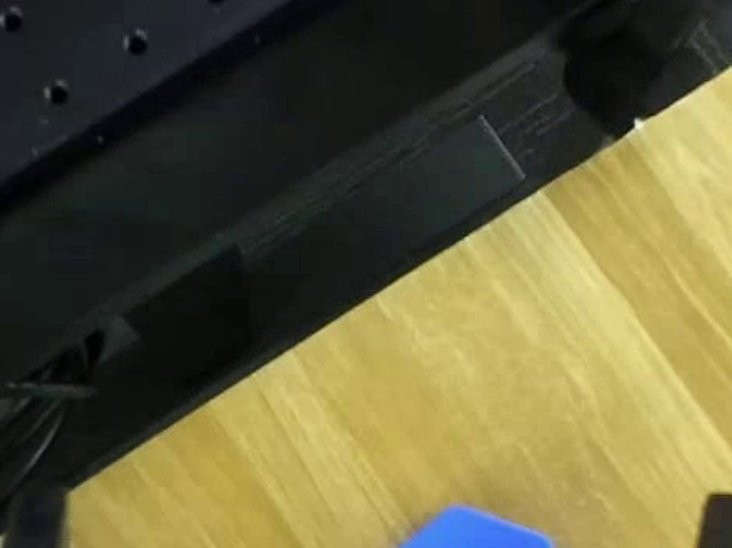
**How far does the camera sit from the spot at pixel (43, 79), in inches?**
about 12.4 inches

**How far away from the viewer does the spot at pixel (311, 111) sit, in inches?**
about 13.0 inches

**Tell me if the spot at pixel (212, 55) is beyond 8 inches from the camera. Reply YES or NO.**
YES

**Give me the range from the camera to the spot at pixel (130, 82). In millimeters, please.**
about 317 millimeters

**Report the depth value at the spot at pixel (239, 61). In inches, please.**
about 13.1 inches

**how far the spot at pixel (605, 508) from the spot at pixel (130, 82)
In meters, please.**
about 0.174 meters

